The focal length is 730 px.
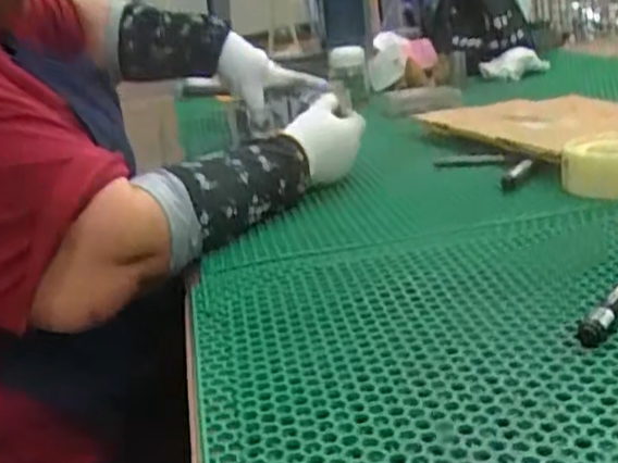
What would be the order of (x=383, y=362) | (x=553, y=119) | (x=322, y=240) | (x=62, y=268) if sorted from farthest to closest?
(x=553, y=119), (x=322, y=240), (x=62, y=268), (x=383, y=362)

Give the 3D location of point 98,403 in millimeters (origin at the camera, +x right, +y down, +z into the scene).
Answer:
(-199, 163, 692)

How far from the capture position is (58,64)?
2.424 feet

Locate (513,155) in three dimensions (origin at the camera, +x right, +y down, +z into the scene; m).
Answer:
(0.241, -0.089, 0.863)

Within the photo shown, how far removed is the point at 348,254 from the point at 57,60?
1.177 feet

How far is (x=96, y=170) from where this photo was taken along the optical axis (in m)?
0.634

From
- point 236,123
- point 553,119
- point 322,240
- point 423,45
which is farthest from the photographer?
point 423,45

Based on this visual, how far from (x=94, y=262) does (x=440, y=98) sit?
740 millimetres

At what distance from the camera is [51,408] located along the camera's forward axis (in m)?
0.699

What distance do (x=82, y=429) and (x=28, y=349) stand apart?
114 mm

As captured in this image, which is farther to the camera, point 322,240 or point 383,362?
point 322,240

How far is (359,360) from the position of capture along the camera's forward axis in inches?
19.18

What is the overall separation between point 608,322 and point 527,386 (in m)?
0.076

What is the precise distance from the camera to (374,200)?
0.776 metres

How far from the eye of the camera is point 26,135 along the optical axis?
597mm

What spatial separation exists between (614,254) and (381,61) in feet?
2.890

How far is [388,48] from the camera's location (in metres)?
1.406

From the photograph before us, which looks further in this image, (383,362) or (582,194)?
(582,194)

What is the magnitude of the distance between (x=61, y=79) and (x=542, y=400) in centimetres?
55.8

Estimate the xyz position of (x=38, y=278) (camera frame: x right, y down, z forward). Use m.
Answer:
(-0.226, 0.040, 0.614)

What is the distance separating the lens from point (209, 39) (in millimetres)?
1041

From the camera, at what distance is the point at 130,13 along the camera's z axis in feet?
3.199

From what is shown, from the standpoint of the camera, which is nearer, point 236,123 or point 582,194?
point 582,194
